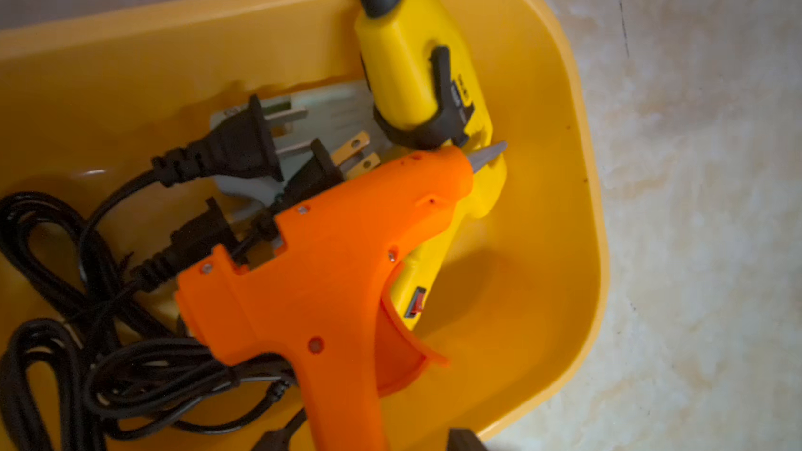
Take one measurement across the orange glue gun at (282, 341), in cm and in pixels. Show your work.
Actual size ≈ 7.7 cm
Edge pixels: (193, 335), (435, 352)
Size in pixels = √((435 − 193)² + (352 − 335)²) = 243 px
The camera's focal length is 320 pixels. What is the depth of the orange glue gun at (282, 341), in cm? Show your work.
Depth = focal length × actual size / size in pixels = 320 × 7.7 / 243 = 10.1 cm
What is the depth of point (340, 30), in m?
0.115
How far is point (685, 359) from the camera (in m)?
0.270
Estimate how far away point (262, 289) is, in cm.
9.1
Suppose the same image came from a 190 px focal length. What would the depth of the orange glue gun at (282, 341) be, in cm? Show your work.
Depth = focal length × actual size / size in pixels = 190 × 7.7 / 243 = 6.0 cm
